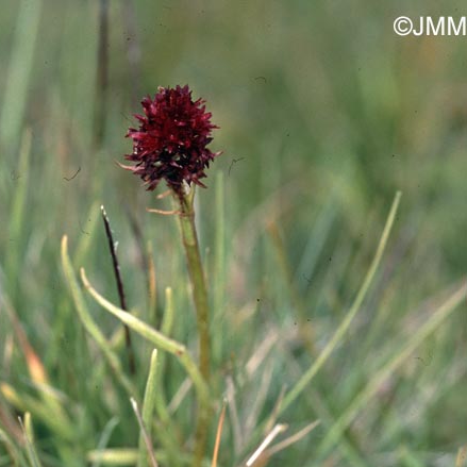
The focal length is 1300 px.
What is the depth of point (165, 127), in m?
0.267
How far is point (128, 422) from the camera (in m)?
0.351
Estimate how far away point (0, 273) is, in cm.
38.1
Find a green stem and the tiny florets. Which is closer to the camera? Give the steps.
Green stem: pixel (201, 315), depth ≈ 29.6 cm
Tiny florets: pixel (171, 139), depth ≈ 26.6 cm
Comparison: 26.6 < 29.6
Closer: tiny florets
